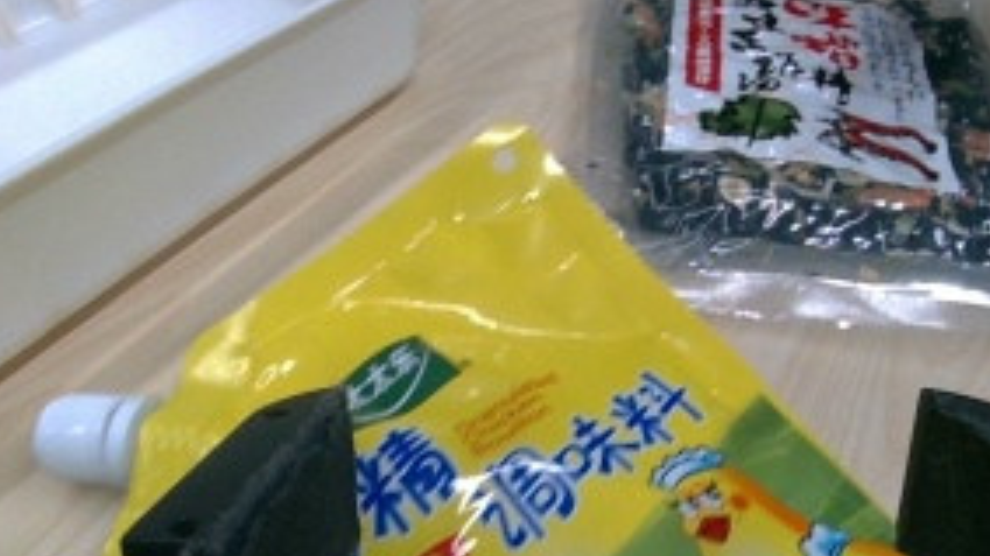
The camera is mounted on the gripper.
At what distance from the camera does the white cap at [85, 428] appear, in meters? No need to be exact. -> approximately 0.16 m
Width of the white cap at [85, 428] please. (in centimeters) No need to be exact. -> approximately 2 cm
